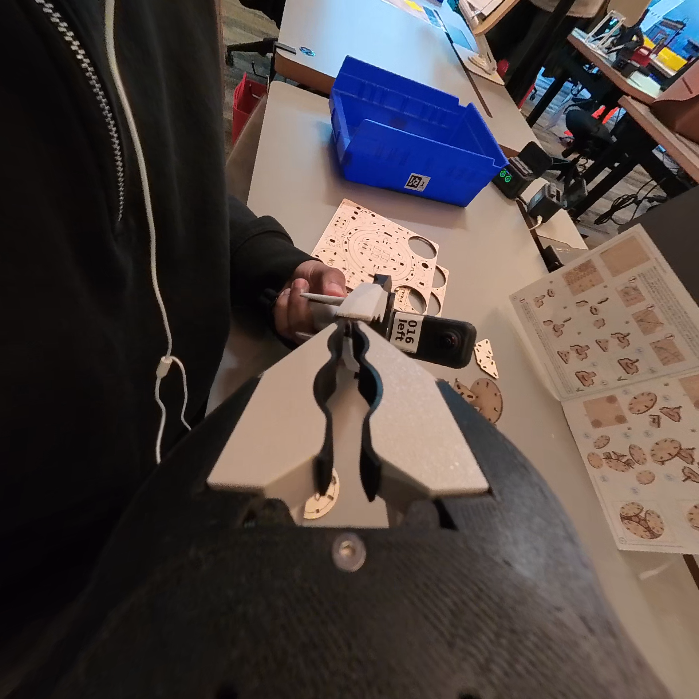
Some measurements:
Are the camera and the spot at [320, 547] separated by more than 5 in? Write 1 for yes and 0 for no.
0
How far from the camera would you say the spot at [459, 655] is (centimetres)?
It's 4.0 cm away.
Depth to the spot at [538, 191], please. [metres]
Somewhere near 0.695 m.
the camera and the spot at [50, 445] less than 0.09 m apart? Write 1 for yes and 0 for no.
0
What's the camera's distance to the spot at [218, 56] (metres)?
I'd say 0.219 m.
